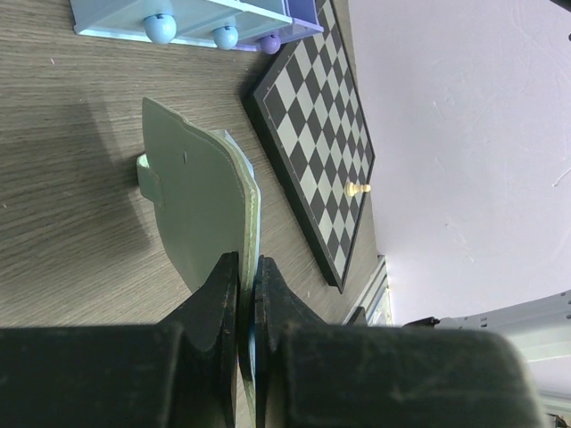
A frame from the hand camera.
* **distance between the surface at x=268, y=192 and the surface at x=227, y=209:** 10.7 inches
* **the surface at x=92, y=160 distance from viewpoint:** 8.7 inches
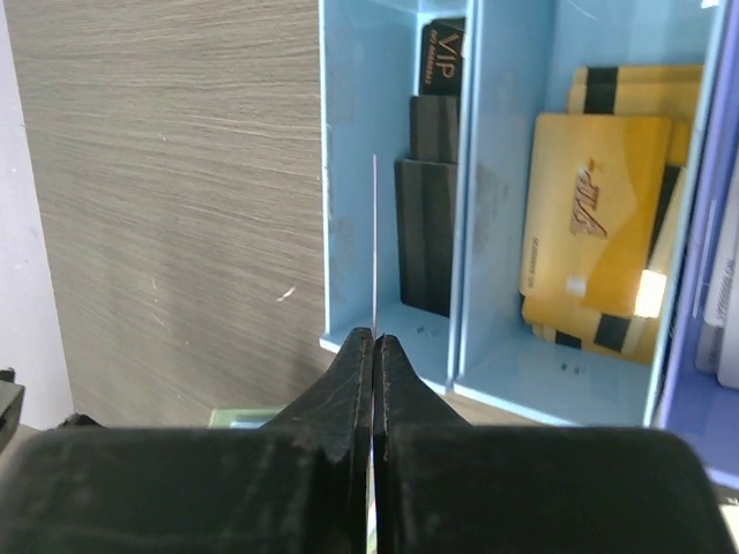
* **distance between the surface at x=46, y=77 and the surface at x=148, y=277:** 9.2 inches
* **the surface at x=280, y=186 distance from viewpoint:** 13.8 inches
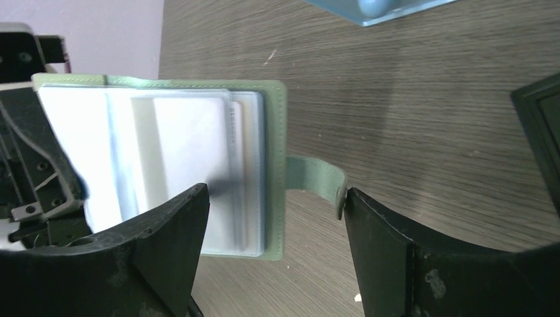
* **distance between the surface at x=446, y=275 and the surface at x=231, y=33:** 14.8 inches
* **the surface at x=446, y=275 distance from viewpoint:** 2.3 inches
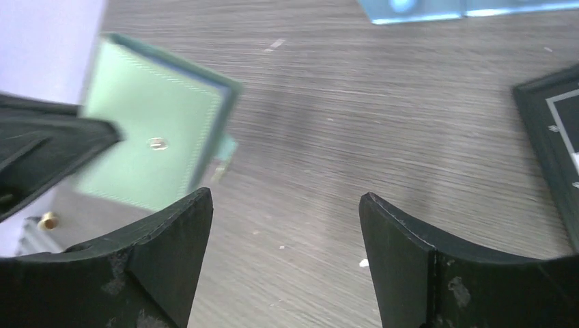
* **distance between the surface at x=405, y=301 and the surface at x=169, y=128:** 6.1 inches
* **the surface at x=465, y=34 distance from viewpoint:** 9.0 inches
